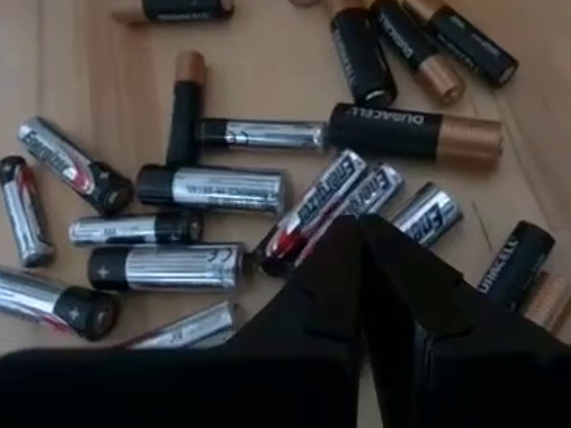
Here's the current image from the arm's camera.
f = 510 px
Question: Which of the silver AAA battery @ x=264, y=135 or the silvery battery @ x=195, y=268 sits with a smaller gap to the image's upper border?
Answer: the silver AAA battery

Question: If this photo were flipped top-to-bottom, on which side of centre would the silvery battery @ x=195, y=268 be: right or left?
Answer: left

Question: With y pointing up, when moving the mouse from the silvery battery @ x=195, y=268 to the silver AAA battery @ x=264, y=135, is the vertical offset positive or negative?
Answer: positive

